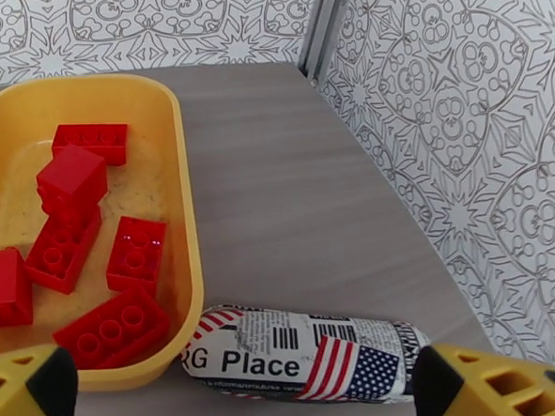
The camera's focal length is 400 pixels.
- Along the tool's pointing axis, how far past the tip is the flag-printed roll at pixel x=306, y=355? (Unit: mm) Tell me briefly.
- 74 millimetres ahead.
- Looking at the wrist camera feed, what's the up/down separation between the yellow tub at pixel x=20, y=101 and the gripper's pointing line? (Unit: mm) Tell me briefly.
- 13 millimetres up.
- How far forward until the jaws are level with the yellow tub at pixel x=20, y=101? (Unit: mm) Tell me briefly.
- 221 millimetres or so.
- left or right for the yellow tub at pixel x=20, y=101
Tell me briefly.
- Hmm, left.
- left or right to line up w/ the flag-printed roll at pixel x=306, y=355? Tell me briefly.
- Right, no doubt.
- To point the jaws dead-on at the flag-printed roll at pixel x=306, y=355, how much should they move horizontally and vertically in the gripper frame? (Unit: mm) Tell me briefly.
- Move the gripper 26 millimetres right and 89 millimetres down.
